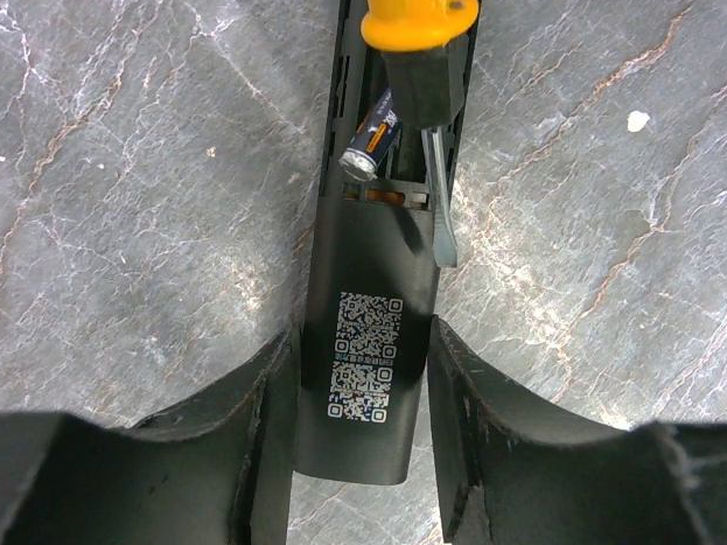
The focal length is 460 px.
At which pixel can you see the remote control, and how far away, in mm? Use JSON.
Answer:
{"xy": [365, 346], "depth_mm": 137}

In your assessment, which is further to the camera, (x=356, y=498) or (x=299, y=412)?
(x=356, y=498)

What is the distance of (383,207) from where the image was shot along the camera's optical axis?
0.423 ft

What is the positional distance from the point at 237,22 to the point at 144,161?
0.05 m

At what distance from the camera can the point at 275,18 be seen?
13.6 centimetres

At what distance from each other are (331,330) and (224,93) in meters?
0.08

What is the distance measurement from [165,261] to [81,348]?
0.04 meters

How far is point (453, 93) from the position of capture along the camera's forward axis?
8.4 cm

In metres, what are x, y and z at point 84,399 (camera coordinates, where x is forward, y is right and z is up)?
(0.154, -0.093, -0.043)

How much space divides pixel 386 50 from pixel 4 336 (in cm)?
15.2

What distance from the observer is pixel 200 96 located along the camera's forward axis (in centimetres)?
13.9

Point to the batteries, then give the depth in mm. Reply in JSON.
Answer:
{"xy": [371, 145], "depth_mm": 114}

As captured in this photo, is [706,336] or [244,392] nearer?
[244,392]

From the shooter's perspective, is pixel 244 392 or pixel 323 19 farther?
pixel 323 19

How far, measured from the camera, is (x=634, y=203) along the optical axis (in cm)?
15.0

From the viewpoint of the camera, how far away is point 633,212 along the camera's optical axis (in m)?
0.15

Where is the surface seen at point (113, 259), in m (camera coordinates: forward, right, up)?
(0.146, -0.079, 0.004)

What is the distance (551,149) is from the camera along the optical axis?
146mm

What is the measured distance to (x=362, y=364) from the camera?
138 millimetres
